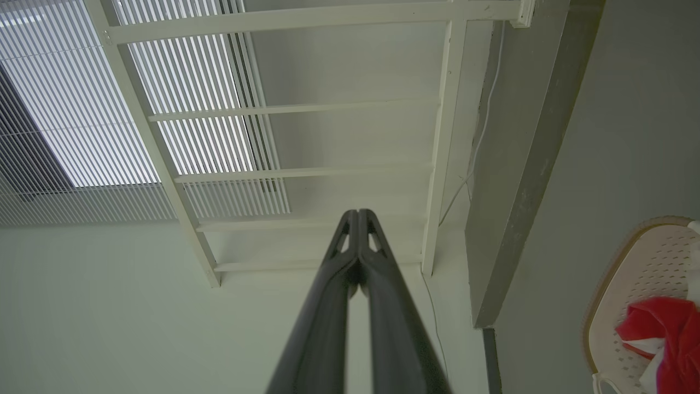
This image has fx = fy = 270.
Question: Checking: how far is the basket at x=645, y=263 from the spot at x=585, y=376?
Answer: 41.6 cm

Question: Work out how far the basket at x=645, y=263 is from the camera's viewpoint.
Answer: 33.6 cm

Question: The spot at x=155, y=162 — depth?
Answer: 83.0 cm

Question: Estimate the real-world distance between the spot at x=493, y=236 and the spot at x=397, y=191.
Answer: 40.2 cm

